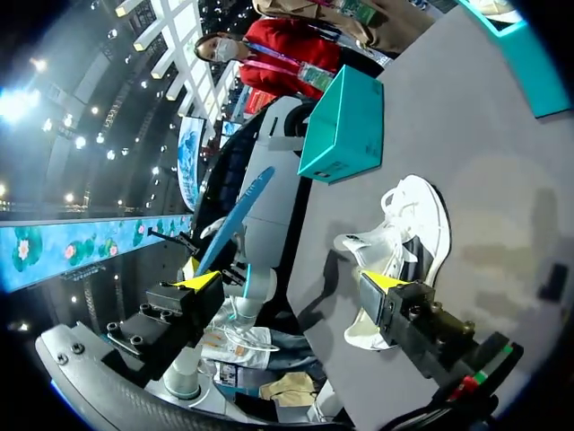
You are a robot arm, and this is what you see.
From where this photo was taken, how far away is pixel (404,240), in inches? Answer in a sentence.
The estimated depth of pixel (404,240) from the camera is 8.9 in.
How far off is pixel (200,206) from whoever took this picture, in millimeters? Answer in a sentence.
The camera sees pixel (200,206) at a depth of 2525 mm.
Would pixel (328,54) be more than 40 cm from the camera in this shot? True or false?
true
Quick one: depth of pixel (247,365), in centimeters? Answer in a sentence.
Pixel (247,365) is at a depth of 110.8 cm.
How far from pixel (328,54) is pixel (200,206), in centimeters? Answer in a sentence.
From pixel (200,206) to pixel (328,54) it is 248.0 cm.
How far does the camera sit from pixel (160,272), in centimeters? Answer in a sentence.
The distance from the camera to pixel (160,272) is 468.3 cm.
